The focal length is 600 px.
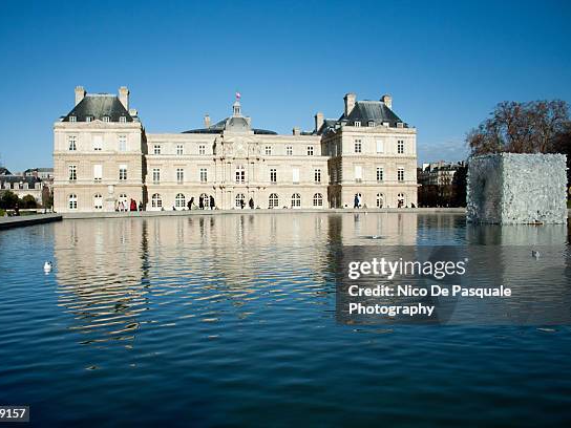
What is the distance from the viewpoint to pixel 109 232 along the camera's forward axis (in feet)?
99.9

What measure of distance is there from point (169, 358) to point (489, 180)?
33.3 metres

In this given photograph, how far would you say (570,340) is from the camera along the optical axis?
7764 mm

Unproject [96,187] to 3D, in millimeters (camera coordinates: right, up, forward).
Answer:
(-23081, 3257, 72972)

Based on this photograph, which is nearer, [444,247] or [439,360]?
[439,360]

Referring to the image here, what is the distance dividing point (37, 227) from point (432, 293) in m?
30.4

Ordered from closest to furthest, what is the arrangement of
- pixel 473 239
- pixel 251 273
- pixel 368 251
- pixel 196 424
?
pixel 196 424 → pixel 251 273 → pixel 368 251 → pixel 473 239

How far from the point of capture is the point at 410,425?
5.13 meters

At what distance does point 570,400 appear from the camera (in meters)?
5.71

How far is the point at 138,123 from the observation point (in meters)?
73.2

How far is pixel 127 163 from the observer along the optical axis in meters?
73.5

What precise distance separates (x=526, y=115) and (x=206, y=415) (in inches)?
2823

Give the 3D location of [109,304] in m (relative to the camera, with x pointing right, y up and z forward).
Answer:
(-3.02, -1.56, 10.28)

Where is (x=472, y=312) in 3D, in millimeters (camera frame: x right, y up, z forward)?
(2959, -1551, 9537)

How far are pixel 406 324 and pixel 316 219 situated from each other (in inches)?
1458

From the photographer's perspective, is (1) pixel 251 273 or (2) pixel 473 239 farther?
(2) pixel 473 239

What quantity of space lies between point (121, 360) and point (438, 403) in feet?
11.8

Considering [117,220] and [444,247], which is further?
[117,220]

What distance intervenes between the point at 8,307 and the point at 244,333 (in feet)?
14.7

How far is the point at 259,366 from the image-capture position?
671cm

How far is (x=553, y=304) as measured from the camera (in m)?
9.94

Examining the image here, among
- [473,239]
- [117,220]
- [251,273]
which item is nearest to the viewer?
[251,273]

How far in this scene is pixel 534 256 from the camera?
1652 cm
